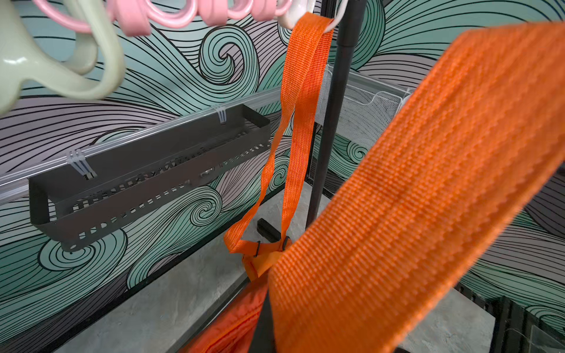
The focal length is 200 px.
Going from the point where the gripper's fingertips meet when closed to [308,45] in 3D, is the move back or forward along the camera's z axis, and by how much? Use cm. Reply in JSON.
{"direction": "forward", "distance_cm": 9.1}

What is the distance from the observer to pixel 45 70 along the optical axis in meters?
0.075

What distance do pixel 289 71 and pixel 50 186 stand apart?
16.66 inches

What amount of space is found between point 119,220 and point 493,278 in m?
0.919

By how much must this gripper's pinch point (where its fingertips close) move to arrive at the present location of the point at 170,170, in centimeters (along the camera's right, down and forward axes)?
(-18.1, -6.6, 23.4)

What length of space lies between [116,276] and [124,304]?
0.246 ft

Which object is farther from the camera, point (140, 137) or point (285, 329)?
point (140, 137)

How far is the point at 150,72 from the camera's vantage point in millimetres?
382

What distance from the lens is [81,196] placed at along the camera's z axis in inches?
14.00

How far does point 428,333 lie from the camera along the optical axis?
1.646ft

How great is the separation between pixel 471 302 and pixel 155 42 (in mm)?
968

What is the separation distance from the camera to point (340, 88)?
0.289m

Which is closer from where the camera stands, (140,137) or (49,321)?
(140,137)

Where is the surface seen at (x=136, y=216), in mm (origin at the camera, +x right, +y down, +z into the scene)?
(-234, 55, 326)

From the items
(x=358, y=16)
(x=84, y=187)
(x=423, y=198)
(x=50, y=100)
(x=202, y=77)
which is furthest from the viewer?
(x=202, y=77)

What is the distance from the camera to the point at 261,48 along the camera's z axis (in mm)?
515

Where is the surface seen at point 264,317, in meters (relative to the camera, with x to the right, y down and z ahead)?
(-0.005, 0.046, 0.070)

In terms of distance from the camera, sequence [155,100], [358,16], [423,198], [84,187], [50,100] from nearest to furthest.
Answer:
[423,198]
[358,16]
[50,100]
[84,187]
[155,100]

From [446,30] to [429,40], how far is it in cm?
3.1

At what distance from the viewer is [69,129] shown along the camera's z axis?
33.9cm

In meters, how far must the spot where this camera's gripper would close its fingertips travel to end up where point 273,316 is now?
0.026

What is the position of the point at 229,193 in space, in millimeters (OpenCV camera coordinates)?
(-174, 42, 692)

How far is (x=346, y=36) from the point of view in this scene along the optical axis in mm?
239

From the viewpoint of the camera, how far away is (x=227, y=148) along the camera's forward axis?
0.388m

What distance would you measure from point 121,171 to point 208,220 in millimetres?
335

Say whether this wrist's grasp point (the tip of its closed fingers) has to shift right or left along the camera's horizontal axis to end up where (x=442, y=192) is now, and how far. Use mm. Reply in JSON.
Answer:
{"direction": "right", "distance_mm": 47}
